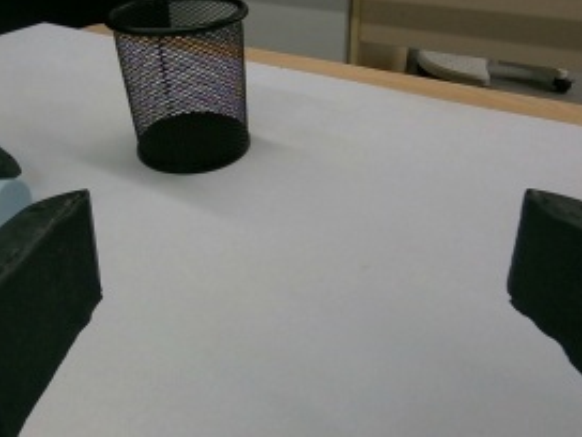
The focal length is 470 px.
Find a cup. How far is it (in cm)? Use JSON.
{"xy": [176, 31], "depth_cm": 26.2}
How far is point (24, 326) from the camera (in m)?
0.069
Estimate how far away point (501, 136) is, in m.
0.343
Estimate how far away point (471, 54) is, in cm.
135.4
